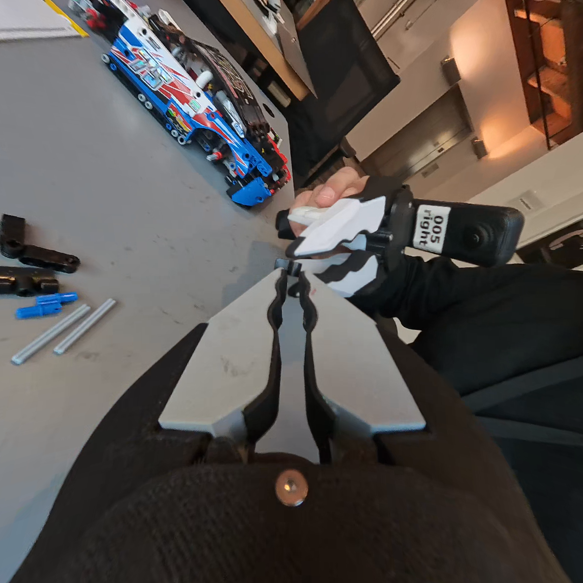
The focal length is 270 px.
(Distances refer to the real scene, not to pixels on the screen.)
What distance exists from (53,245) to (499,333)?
410mm

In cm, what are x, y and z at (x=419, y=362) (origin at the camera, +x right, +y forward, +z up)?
(3.8, 8.1, -2.1)

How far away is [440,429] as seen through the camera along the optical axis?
62 mm

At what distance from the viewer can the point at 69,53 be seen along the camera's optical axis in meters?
0.24

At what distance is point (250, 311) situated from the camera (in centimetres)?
10.1

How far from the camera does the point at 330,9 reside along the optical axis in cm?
119.4

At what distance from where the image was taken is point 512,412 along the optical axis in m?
0.26

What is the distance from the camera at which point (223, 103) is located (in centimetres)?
28.2

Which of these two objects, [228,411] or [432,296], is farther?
[432,296]

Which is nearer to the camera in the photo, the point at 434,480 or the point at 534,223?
the point at 434,480

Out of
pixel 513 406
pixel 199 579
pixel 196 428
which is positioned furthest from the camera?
pixel 513 406

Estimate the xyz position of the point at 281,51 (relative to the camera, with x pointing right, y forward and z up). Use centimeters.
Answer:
(-2.2, 60.7, 52.4)

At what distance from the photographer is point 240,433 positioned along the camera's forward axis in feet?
0.22

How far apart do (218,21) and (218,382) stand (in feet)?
2.54

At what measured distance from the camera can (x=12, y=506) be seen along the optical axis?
10.0 centimetres

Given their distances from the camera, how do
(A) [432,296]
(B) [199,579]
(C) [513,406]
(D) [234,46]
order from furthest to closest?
(D) [234,46] > (A) [432,296] > (C) [513,406] > (B) [199,579]

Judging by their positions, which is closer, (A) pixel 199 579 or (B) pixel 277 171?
(A) pixel 199 579

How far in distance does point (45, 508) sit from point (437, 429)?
0.15m

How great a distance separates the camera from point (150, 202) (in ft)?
0.74

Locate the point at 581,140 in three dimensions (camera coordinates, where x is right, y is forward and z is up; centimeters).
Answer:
(255.4, 240.1, 132.9)

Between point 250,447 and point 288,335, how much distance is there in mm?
120

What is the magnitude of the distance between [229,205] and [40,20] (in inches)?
7.93

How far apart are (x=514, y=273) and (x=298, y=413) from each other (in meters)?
0.34
